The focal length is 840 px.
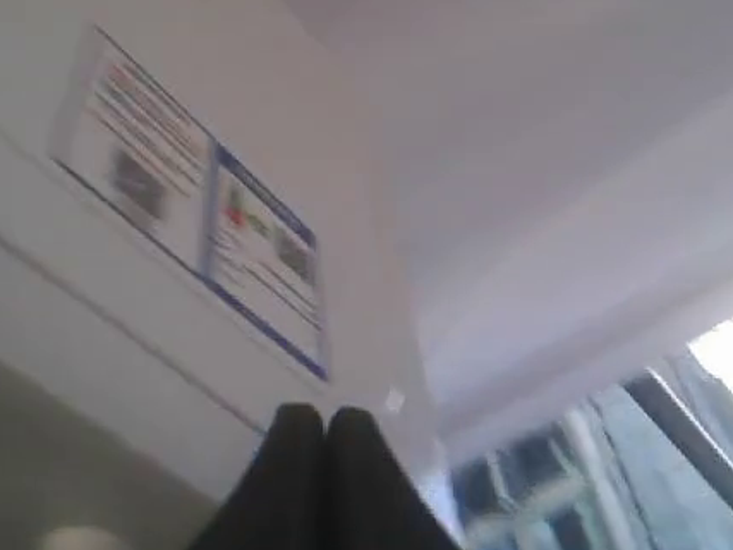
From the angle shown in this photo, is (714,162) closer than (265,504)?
No

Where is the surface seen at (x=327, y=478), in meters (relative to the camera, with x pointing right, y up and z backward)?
(-0.005, -0.023, -0.098)

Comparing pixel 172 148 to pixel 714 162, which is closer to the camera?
pixel 172 148

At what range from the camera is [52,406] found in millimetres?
155

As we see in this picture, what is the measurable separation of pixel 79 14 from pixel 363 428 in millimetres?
189

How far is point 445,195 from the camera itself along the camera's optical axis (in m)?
0.678

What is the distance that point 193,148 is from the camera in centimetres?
25.9

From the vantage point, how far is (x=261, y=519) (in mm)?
86

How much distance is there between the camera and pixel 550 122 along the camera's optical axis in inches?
25.65

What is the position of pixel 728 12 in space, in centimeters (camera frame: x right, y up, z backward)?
(25.7, 18.7, -61.5)

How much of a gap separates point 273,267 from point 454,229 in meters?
0.451

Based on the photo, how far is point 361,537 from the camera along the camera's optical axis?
3.32 inches

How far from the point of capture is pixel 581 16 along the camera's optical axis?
1.978 ft

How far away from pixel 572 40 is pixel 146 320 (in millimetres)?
498

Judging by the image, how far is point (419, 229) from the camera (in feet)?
2.282

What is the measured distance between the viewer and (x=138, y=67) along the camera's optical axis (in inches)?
10.22

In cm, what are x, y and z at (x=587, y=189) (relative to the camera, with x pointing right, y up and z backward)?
(17.8, 6.9, -69.1)

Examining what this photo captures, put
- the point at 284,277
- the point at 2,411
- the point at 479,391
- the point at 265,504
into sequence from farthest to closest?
1. the point at 479,391
2. the point at 284,277
3. the point at 2,411
4. the point at 265,504

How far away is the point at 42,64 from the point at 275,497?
0.165m

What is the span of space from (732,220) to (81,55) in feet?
2.036

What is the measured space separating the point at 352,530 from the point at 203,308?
0.449ft

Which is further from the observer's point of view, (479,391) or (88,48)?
(479,391)

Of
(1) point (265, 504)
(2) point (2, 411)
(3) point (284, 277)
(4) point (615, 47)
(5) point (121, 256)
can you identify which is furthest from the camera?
(4) point (615, 47)
